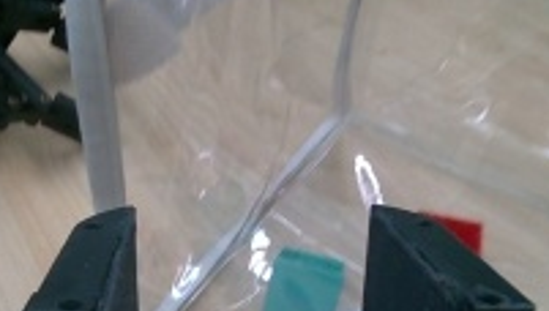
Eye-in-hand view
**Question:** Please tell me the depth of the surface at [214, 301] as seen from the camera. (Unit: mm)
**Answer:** 285

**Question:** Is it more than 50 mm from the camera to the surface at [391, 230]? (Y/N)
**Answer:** Y

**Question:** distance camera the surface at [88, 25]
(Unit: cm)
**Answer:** 14.0

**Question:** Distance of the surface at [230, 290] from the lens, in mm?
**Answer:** 290

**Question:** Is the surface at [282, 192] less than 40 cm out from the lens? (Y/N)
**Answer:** Y

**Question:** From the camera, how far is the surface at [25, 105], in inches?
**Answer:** 12.4

